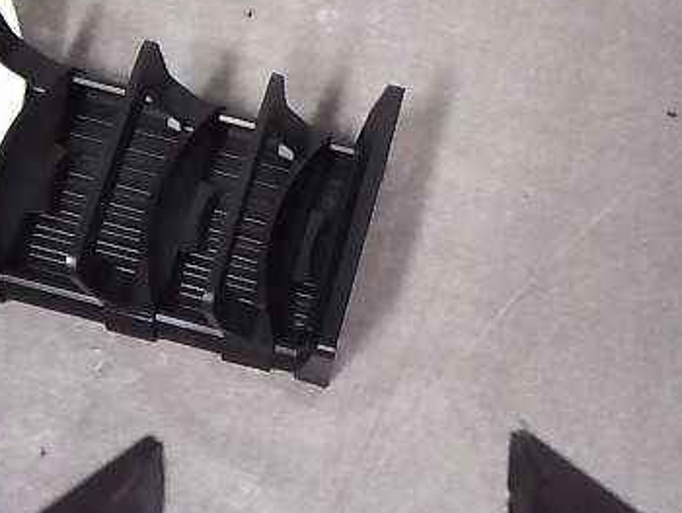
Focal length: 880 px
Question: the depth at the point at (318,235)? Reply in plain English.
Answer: 16.1 in, roughly.

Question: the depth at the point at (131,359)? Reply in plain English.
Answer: 15.9 in, roughly.

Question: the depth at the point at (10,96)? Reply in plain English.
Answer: 16.1 in, roughly.

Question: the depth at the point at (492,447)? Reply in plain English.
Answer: 15.8 in, roughly.

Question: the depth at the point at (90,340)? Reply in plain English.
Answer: 16.0 in, roughly.

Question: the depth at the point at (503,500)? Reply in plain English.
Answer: 15.5 in, roughly.

